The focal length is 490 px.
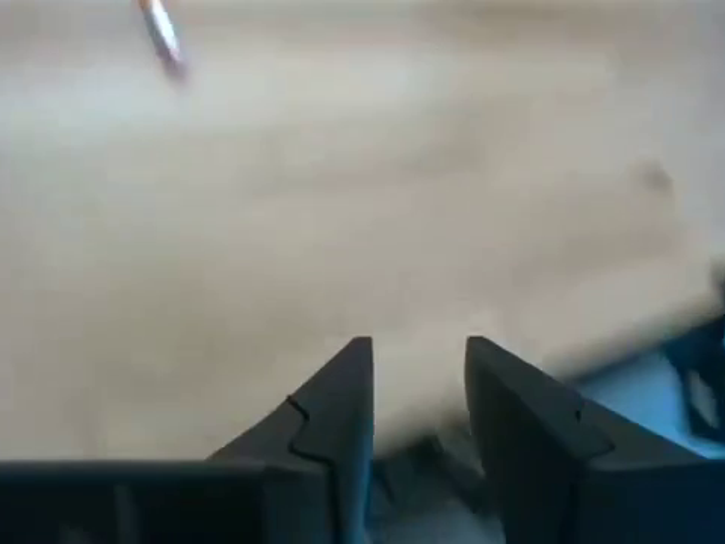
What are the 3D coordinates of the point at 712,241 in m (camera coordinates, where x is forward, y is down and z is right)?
(0.316, -0.021, 0.233)

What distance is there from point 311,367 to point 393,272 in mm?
54

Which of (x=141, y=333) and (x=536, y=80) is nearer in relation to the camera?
(x=141, y=333)

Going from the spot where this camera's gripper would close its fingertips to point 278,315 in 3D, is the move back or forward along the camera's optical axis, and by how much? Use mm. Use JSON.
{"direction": "forward", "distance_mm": 86}

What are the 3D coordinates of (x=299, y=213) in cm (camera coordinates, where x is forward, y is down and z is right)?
(19.7, -2.3, -2.5)

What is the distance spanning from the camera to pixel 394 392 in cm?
21.8

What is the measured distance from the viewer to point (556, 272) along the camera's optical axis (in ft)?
0.84

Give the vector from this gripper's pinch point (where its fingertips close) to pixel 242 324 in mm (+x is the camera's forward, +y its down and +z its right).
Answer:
(80, 0, -59)

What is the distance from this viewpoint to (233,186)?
0.19 m

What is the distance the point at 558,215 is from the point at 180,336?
0.638 ft

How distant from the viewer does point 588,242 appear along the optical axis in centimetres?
26.7

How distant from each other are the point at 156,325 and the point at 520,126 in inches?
7.54

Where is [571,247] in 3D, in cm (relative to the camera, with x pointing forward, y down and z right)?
(26.2, -1.3, 11.4)

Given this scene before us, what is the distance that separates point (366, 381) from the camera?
0.09m

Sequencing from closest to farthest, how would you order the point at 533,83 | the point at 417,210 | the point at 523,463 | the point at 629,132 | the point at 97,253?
1. the point at 523,463
2. the point at 97,253
3. the point at 417,210
4. the point at 533,83
5. the point at 629,132

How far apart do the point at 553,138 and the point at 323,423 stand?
0.765ft

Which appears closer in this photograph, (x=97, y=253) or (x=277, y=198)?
(x=97, y=253)

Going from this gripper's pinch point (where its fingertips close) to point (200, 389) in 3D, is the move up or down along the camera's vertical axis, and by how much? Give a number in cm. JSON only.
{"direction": "down", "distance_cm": 2.3}

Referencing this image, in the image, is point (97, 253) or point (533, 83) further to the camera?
point (533, 83)

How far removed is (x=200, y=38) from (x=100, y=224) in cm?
7.6

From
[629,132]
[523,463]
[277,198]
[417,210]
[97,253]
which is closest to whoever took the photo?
[523,463]

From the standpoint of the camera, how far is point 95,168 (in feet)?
0.55

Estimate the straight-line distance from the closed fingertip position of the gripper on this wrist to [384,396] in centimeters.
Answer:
11.2

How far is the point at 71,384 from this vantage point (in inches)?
6.50

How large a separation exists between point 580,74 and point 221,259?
0.21 metres

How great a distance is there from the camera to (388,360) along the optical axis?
0.708ft

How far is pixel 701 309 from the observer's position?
0.31 m
